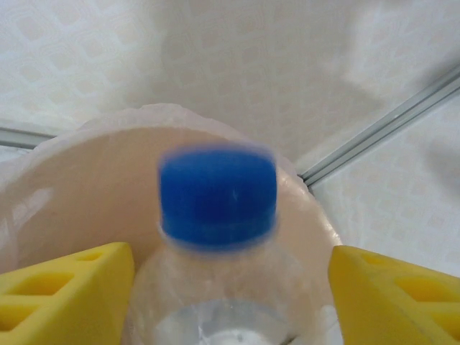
Does the blue cap @ (218, 194) lie closer than 2 centimeters to the tips of the claw?
No.
